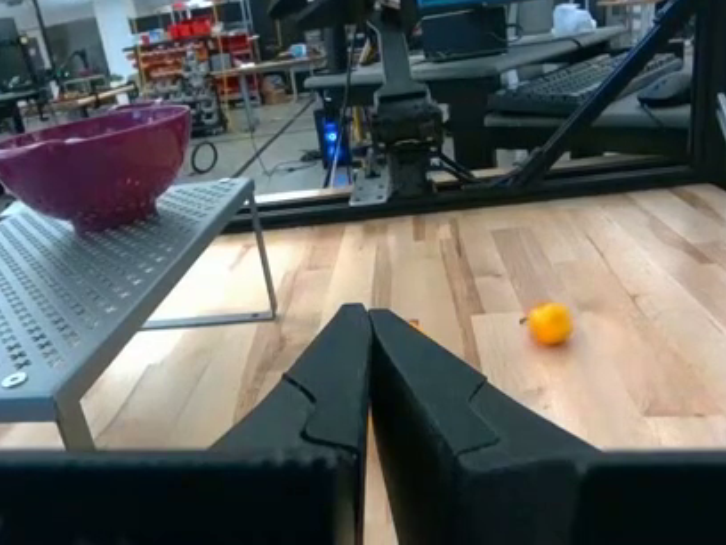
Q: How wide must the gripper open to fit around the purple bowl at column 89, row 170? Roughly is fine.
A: 12 cm.
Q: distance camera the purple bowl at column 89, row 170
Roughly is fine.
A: 39 cm.
